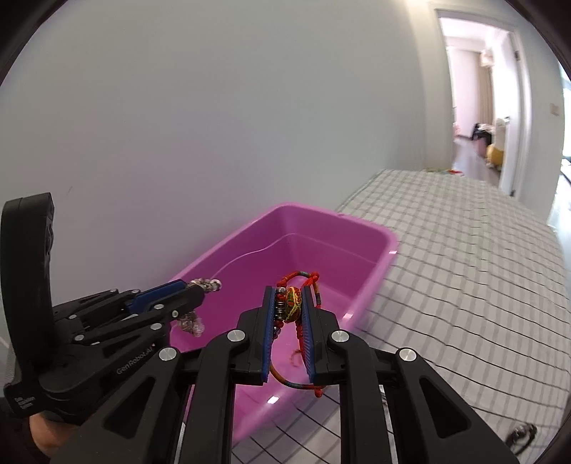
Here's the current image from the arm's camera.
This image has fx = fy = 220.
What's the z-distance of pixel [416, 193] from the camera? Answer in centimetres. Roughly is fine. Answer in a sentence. From the viewpoint of this photo, pixel [416, 193] is 71 cm away.
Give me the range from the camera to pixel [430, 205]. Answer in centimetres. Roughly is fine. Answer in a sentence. Relative to the camera, pixel [430, 205] sits at a depth of 63 cm.
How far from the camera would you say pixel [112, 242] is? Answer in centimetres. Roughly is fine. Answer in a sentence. The distance between the camera and pixel [112, 242] comes out to 28 cm.
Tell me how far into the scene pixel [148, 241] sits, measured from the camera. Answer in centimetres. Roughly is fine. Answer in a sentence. The distance between the lens and pixel [148, 241] is 33 cm.
